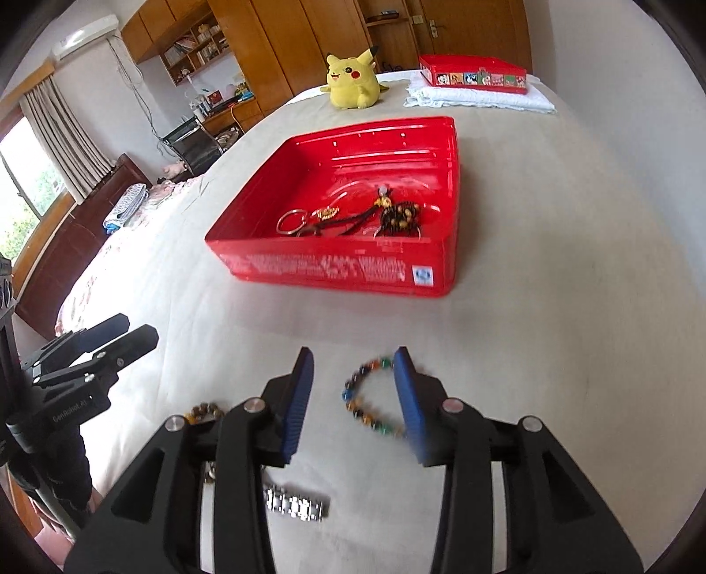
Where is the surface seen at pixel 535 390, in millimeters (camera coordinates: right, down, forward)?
(130, 72, 152)

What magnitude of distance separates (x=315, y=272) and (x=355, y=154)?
228 millimetres

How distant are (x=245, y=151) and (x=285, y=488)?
71.5cm

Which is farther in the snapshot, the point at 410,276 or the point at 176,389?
the point at 176,389

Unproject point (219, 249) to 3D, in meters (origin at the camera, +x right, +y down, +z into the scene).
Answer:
(-0.140, -0.042, 0.256)

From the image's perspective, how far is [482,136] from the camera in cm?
35.5

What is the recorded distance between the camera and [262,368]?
0.227 m

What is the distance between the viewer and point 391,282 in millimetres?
217

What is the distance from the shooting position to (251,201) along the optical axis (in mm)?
318

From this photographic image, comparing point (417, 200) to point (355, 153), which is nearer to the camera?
point (417, 200)

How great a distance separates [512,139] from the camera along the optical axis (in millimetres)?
334

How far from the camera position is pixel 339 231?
0.987ft

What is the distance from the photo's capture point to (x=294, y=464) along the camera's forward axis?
17.0 cm

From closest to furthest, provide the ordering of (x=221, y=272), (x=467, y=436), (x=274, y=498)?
(x=467, y=436) < (x=274, y=498) < (x=221, y=272)

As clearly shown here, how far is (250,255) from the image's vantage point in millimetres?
246

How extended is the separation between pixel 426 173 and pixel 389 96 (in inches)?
17.68

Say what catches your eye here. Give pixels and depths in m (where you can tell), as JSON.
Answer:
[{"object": "multicoloured bead bracelet", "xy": [366, 402]}, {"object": "red tray", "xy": [336, 265], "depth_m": 0.219}, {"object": "silver watch band", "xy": [296, 508]}]

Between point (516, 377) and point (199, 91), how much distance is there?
368.3 cm
